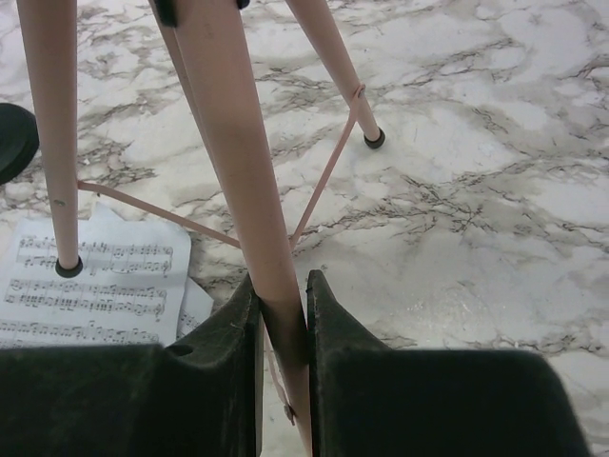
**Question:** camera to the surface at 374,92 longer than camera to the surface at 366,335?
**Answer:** yes

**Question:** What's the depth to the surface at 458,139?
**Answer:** The surface at 458,139 sits about 364 millimeters away.

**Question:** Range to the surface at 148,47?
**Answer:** The surface at 148,47 sits about 463 millimeters away.

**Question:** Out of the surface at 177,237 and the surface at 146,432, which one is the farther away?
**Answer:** The surface at 177,237 is deeper.

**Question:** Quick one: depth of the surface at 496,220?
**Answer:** 333 millimeters.

